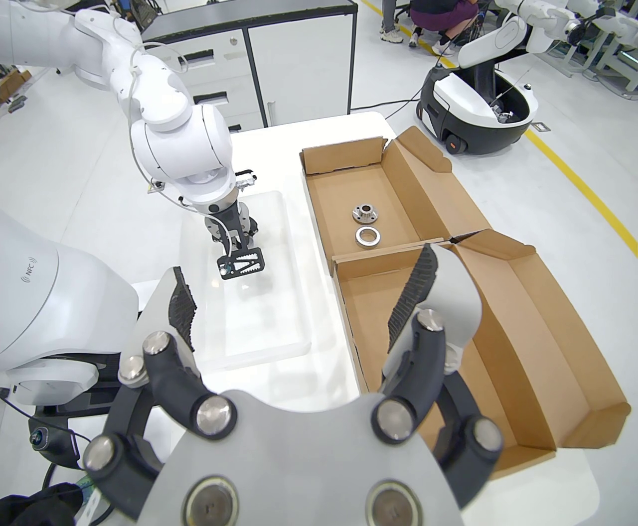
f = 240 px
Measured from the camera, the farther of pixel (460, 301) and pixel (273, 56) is pixel (273, 56).
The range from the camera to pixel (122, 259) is 1.4m.
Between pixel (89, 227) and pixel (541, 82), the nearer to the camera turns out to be pixel (89, 227).
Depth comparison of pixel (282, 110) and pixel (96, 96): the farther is pixel (96, 96).
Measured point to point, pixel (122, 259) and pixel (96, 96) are 2.4m apart.
